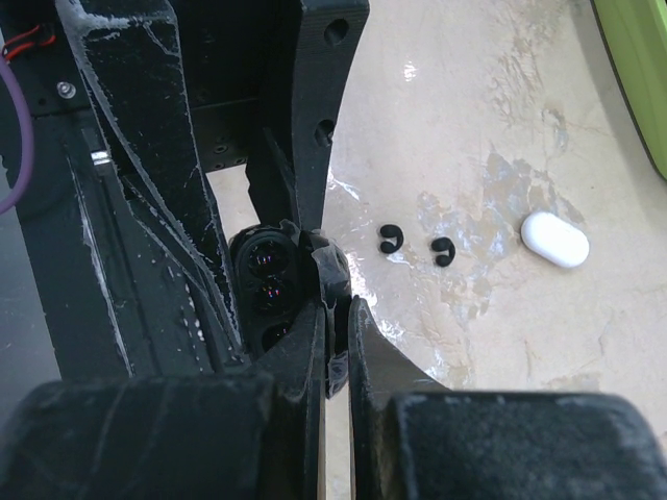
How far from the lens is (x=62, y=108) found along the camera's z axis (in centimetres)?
33.3

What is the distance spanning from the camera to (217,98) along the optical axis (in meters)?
0.14

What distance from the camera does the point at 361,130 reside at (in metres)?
0.38

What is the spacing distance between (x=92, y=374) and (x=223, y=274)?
25.6cm

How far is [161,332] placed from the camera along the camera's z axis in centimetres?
33.4

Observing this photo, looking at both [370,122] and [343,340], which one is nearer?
[343,340]

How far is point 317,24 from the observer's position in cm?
10.8

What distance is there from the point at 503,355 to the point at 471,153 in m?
0.19

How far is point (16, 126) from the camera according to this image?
1.078 feet

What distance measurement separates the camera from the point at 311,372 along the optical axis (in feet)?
0.27

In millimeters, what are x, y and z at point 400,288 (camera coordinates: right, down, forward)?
(53, 29, 372)

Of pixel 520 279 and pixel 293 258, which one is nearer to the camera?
pixel 293 258

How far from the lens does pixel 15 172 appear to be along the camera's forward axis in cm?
32.5

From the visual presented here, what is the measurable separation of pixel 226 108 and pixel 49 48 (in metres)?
0.30

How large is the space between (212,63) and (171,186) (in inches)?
1.56

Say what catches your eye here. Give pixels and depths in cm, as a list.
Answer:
- desk (490, 104): 40.1 cm

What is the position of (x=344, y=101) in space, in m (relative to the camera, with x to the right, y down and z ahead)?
(0.002, -0.144, 0.380)

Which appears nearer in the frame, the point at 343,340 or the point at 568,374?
the point at 343,340
